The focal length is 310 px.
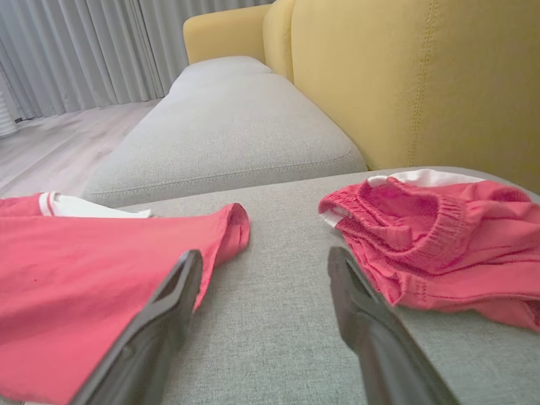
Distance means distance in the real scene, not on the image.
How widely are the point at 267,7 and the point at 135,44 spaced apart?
1.532 metres

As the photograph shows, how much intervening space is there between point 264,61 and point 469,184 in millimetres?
2595

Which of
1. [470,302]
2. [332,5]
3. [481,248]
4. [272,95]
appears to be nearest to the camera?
[470,302]

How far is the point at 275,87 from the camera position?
3.497 ft

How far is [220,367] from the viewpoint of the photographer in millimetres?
174

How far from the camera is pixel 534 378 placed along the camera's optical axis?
15.8 cm

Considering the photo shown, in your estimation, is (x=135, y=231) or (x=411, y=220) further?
(x=135, y=231)

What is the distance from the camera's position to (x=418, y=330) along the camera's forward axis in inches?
7.42

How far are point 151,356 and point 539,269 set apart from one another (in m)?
0.228

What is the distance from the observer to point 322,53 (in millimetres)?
944

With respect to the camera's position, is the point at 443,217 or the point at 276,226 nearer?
the point at 443,217

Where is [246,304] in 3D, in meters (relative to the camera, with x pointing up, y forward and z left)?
(-0.072, 0.214, 0.017)

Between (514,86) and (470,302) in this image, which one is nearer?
(470,302)

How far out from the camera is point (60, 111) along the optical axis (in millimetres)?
3480

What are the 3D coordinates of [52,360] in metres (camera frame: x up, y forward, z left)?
(-0.097, 0.178, 0.134)

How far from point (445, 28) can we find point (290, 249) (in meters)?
0.406

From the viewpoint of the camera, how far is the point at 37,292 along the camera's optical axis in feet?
0.689

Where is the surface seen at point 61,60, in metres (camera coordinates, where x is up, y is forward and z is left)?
(1.470, 3.269, 2.161)

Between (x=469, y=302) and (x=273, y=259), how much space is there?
0.453 feet

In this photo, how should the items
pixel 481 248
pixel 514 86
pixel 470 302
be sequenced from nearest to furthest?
pixel 470 302 < pixel 481 248 < pixel 514 86

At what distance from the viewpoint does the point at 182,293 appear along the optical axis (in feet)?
0.274

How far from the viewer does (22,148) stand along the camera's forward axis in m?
2.325

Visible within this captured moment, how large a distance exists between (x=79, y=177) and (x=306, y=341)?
177.1 centimetres
